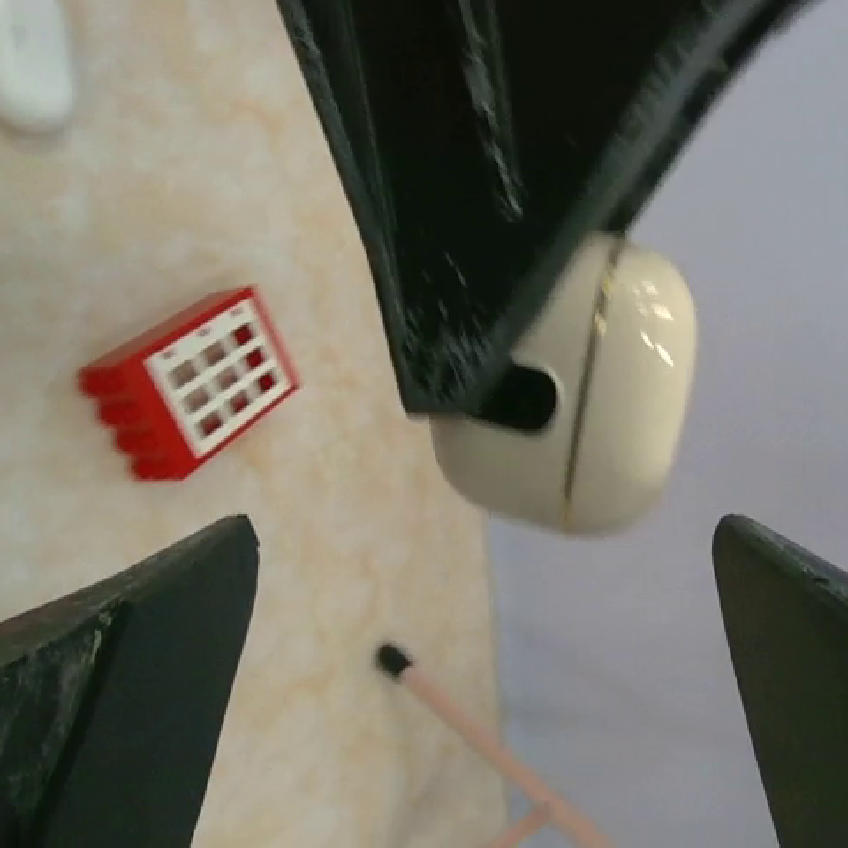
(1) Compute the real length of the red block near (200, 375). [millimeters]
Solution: 97 millimeters
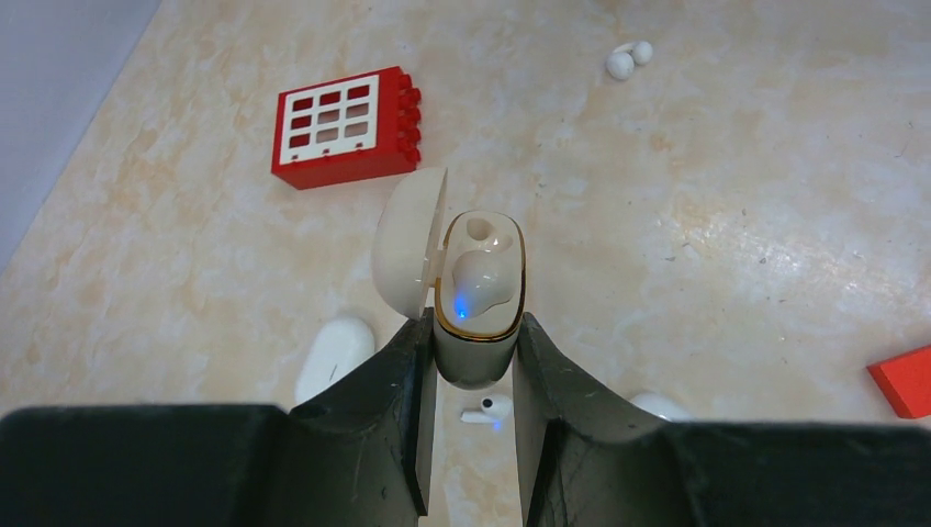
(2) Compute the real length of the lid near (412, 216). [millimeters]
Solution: 38 millimeters
